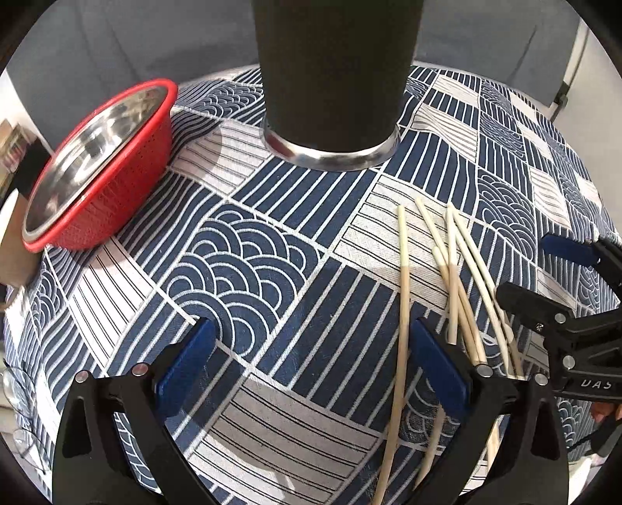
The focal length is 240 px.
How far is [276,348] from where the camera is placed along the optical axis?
0.111 m

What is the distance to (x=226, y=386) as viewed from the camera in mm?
102

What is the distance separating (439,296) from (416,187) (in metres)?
0.079

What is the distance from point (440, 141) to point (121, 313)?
0.286m

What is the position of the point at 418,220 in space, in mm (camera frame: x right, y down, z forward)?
(70, -21, 142)

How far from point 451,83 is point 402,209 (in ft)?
0.984

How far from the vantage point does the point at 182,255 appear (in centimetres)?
13.2

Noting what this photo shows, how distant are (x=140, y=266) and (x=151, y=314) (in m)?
0.035

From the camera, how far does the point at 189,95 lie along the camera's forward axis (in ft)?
0.739

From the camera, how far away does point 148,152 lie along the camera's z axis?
114 mm

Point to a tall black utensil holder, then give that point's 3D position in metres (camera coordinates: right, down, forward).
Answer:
(334, 78), at (0.014, -0.094, 0.104)

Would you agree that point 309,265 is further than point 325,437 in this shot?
Yes

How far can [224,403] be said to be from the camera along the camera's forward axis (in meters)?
0.098

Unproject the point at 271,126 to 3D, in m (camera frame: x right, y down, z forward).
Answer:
(-0.029, -0.096, 0.162)

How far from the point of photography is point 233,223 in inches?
5.55

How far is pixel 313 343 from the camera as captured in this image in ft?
0.368

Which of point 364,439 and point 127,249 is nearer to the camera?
point 364,439
